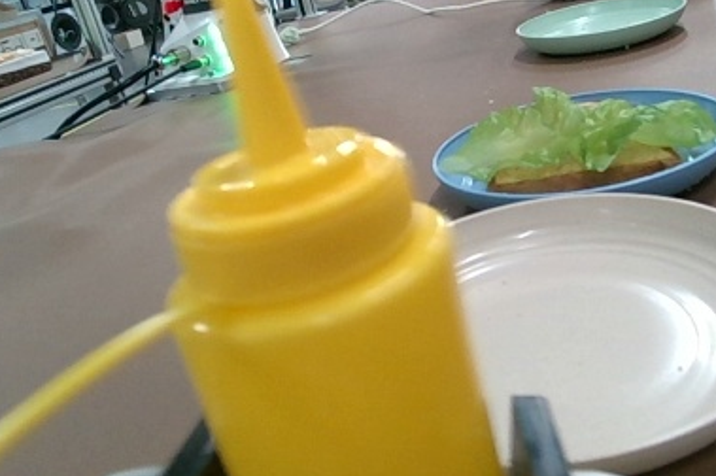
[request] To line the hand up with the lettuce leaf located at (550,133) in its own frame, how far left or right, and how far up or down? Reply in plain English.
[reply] In the gripper frame, pointing the fingers straight at the lettuce leaf located at (550,133) calls for a shift of 8.9 centimetres right and 4.5 centimetres up.
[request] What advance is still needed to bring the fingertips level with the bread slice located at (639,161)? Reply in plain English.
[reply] 27.1 centimetres or so.
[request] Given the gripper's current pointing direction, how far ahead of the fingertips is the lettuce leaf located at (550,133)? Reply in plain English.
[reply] Roughly 30.6 centimetres ahead of the tips.
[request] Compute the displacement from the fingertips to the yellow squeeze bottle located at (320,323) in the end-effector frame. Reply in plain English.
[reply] The move is 0.4 centimetres left, 4.6 centimetres up and 6.3 centimetres back.
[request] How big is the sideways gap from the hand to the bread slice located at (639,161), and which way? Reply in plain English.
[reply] 13.6 centimetres right or so.
